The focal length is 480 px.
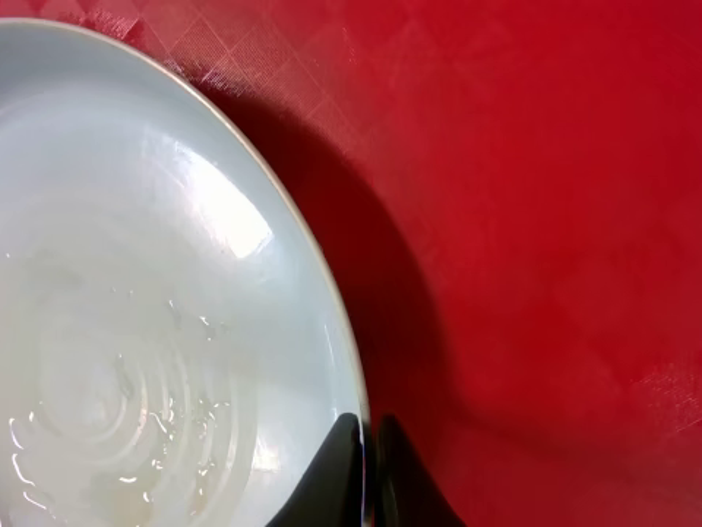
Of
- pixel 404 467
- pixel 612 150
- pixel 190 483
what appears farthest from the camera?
pixel 190 483

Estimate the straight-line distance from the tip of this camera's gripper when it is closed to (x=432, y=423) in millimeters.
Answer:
22

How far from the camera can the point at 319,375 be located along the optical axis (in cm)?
10.8

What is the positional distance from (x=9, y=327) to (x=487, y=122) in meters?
0.14

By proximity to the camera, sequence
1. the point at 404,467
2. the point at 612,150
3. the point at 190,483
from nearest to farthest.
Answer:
the point at 404,467 → the point at 612,150 → the point at 190,483

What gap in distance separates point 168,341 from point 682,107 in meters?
0.12

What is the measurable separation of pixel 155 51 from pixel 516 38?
0.09m

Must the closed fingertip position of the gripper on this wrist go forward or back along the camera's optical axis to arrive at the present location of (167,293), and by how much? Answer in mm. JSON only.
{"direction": "forward", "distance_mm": 25}

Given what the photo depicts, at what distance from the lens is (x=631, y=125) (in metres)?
0.09

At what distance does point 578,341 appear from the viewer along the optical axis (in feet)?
0.32

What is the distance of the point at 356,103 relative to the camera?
108mm

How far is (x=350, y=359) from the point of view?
0.10m

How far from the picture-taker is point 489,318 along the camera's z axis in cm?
10.3

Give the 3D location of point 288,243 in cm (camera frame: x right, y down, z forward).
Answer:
(-1.4, -0.4, 10.7)

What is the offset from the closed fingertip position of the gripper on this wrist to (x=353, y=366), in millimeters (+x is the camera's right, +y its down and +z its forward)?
(-3, -12, 7)

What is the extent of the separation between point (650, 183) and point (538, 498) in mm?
71

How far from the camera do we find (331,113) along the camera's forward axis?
0.11 meters

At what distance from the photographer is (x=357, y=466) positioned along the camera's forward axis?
0.246 ft

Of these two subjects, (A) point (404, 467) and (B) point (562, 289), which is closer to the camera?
(A) point (404, 467)

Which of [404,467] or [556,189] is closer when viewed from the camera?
[404,467]

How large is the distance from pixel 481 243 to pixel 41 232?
0.12 meters

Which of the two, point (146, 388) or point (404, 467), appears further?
point (146, 388)

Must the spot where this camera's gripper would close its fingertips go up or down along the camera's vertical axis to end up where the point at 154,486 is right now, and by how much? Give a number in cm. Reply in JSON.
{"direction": "down", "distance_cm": 2.5}

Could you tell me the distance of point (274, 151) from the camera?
115 millimetres

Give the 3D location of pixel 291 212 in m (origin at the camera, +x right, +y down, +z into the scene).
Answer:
(-0.013, -0.011, 0.105)

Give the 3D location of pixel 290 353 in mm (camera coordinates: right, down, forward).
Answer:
(-14, 21, 111)
